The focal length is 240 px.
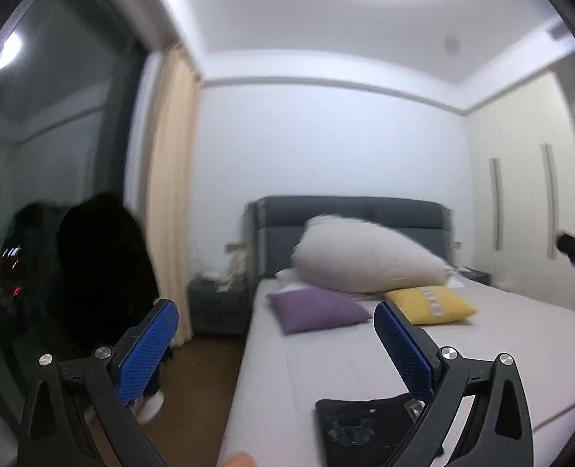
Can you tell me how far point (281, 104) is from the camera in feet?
7.112

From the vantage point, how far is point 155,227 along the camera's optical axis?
149.7 cm

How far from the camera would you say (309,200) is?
2.073 m

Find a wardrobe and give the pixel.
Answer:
(527, 224)

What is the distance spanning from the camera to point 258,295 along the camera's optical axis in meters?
1.515

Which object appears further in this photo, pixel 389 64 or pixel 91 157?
pixel 389 64

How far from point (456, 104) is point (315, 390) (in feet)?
11.658

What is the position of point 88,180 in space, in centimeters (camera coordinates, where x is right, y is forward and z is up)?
(-127.3, 109.4, 34.3)

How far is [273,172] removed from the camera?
2.163 m

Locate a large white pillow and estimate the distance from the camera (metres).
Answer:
(364, 263), 1.375 metres

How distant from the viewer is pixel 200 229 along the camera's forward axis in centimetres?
213.1

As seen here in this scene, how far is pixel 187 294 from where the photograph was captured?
1.727 metres

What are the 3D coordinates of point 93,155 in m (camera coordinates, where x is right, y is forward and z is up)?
(-1.255, 1.093, 0.512)

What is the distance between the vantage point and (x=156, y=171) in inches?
57.71

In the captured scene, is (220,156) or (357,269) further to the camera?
(220,156)

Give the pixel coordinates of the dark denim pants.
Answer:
(364, 436)

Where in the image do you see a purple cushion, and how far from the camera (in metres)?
(317, 313), 0.997 metres

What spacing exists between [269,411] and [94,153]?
1678mm

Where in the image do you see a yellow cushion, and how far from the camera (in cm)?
(429,304), 95.5 cm

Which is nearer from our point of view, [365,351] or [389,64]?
[365,351]

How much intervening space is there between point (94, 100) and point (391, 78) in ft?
9.709

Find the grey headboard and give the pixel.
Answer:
(344, 211)

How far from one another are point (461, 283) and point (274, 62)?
2.802m
